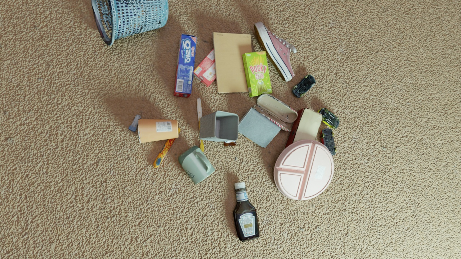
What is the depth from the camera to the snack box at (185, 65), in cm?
112.5
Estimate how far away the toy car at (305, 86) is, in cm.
125.3
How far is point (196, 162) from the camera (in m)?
1.026
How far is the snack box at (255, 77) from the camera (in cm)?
119.4
